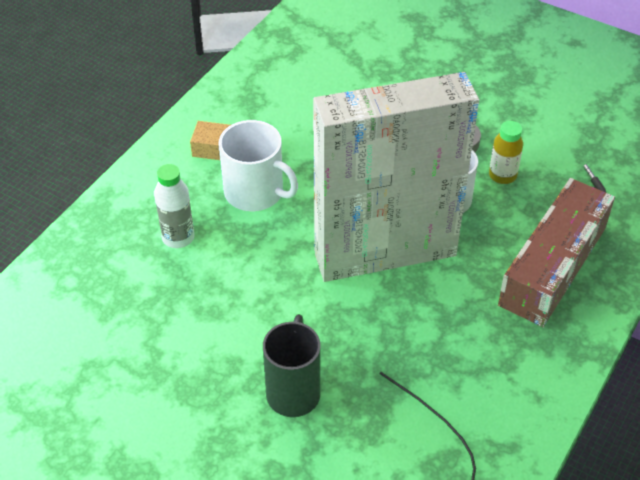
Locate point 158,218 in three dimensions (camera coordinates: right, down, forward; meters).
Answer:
(-0.225, -0.030, 1.500)

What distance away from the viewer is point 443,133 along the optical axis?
1.319 m

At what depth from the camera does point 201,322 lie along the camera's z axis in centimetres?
143.9

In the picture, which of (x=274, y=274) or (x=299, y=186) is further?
(x=299, y=186)

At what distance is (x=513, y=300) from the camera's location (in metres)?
1.429

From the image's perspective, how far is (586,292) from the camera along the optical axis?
4.826 feet

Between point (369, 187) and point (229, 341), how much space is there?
0.906ft

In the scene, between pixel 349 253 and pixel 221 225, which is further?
pixel 221 225

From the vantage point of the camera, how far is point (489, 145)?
1.657 metres

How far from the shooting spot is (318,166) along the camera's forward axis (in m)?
1.350

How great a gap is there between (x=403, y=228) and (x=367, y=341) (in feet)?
0.517

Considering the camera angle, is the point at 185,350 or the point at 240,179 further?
the point at 240,179

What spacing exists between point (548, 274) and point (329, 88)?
20.74 inches

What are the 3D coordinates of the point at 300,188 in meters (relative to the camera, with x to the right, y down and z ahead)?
(-0.029, -0.076, 1.598)

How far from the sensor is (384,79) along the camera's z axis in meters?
1.757

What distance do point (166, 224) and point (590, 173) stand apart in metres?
0.630

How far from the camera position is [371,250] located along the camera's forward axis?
1.456 metres

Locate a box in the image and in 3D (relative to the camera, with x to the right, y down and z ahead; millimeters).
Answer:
[555,252], at (312, 17, 1429)
